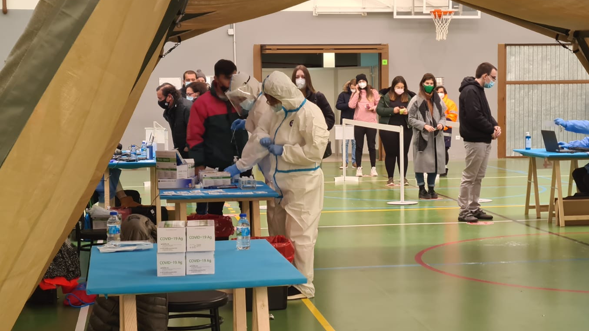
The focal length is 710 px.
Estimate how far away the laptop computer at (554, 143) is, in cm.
763.7
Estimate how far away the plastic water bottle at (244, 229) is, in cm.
318.8
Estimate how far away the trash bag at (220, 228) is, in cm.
543.8
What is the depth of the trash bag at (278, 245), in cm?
455.9
